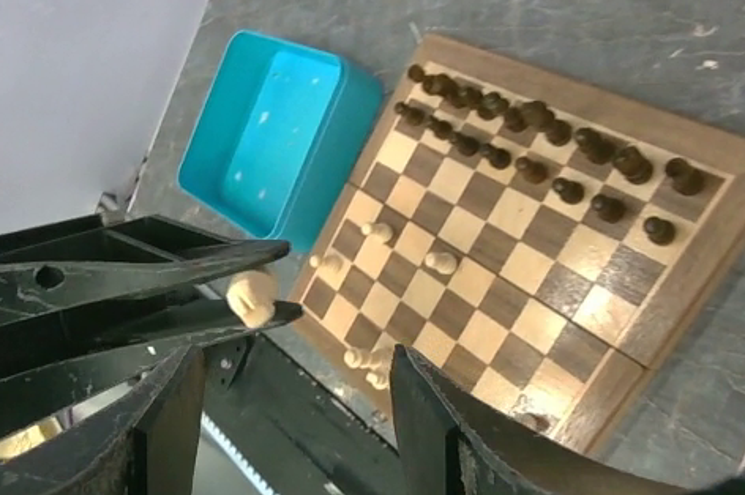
Prompt: Tell me which way, left or right, the TCP should go for the board at <561, 312>.
Options: right | left
Response: right

Prompt: Quick one: depth of the board at <561, 312>?
Options: 41 centimeters | 21 centimeters | 10 centimeters | 5 centimeters
Response: 41 centimeters

